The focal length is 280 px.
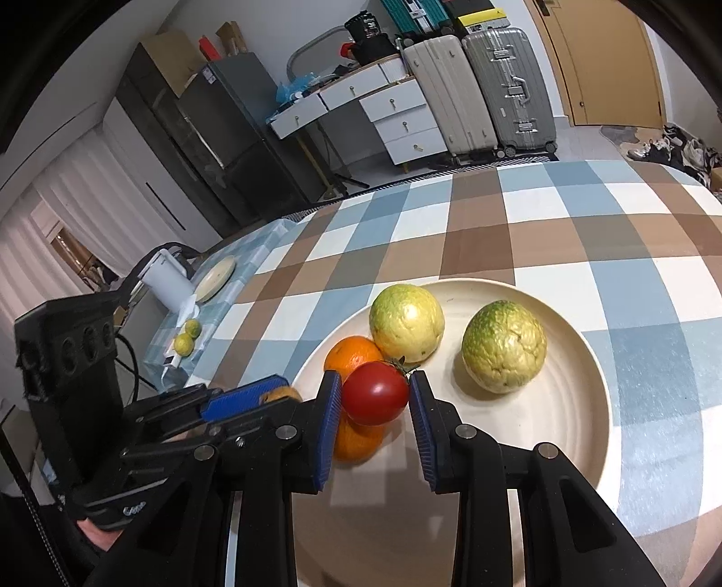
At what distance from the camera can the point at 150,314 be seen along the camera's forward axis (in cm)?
93.6

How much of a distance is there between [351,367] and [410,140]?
1.619m

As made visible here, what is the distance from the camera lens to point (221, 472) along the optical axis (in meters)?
0.061

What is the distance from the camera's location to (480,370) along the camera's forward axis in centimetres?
12.7

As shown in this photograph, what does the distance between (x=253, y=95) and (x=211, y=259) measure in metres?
1.338

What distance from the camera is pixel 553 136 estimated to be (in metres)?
1.039

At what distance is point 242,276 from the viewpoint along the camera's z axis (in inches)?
28.38

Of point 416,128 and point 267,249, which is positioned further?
point 416,128

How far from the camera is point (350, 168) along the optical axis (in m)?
2.051

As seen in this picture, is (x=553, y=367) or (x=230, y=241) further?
(x=230, y=241)

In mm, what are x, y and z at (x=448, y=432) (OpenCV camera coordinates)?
(24, 38, 80)

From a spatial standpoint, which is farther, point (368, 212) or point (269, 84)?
point (269, 84)

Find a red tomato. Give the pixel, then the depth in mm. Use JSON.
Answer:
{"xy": [375, 393], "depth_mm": 114}

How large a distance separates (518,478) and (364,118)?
2.215 metres

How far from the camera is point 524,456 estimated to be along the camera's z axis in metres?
0.067

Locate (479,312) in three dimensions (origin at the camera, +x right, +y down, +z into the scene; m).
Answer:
(0.056, 0.000, 0.140)

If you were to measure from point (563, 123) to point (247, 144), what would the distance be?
2.291 meters

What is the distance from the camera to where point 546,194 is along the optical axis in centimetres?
23.9
